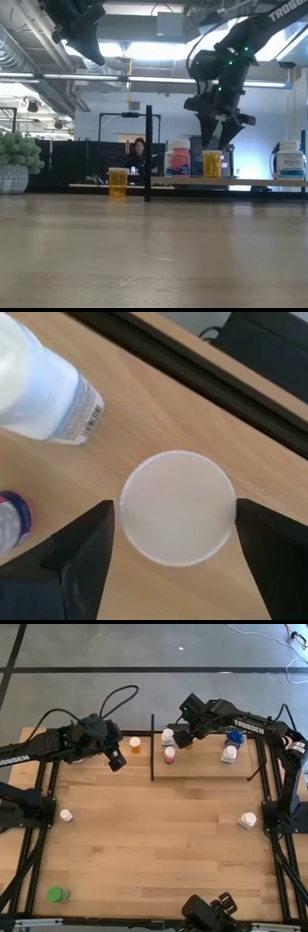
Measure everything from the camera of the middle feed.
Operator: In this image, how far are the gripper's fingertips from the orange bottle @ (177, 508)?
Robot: 0.3in.
